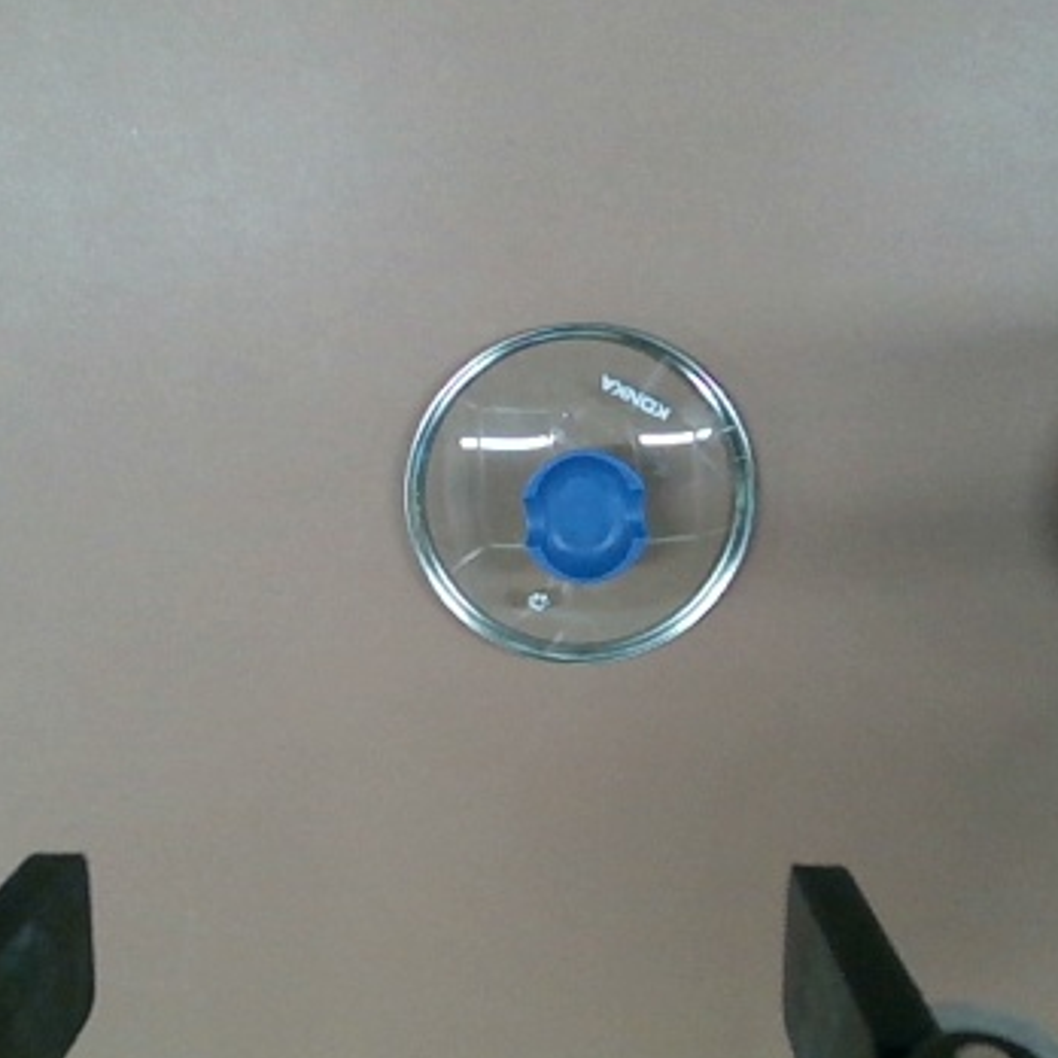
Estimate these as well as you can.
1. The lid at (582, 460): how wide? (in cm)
17.3 centimeters
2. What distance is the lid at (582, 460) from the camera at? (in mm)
528 millimeters
